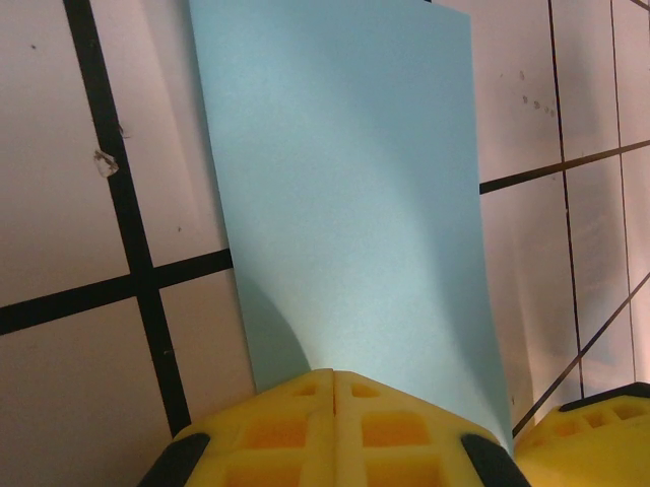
Q: Which is closest to the camera between the paper at (344, 203) and the spot at pixel (568, 454)? Tell me briefly.
A: Going with the paper at (344, 203).
Q: What's the distance to the spot at pixel (341, 157) from the camera position? Roughly is fine. Answer in a sentence.
A: The depth is 10 centimetres.
Q: How far is the spot at pixel (30, 236) from the paper at (344, 203)? Roughly is fine. Tell me briefly.
A: About 7 centimetres, straight-line.
Q: How far does the spot at pixel (145, 278) lie from the point of view of this shot? Roughly is fine. Answer in a sentence.
A: It's roughly 7 centimetres from the lens.
Q: How far does the spot at pixel (196, 158) lie from the point of view of this shot? Roughly is fine. Tell me briefly.
A: Maybe 8 centimetres.
Q: the spot at pixel (607, 67) or the spot at pixel (370, 194) nearer to camera
Answer in a sentence.
A: Pretty sure it's the spot at pixel (370, 194).
Q: The spot at pixel (30, 236) is how far from the camera? Roughly is fine. Answer in a sentence.
A: The depth is 6 centimetres.
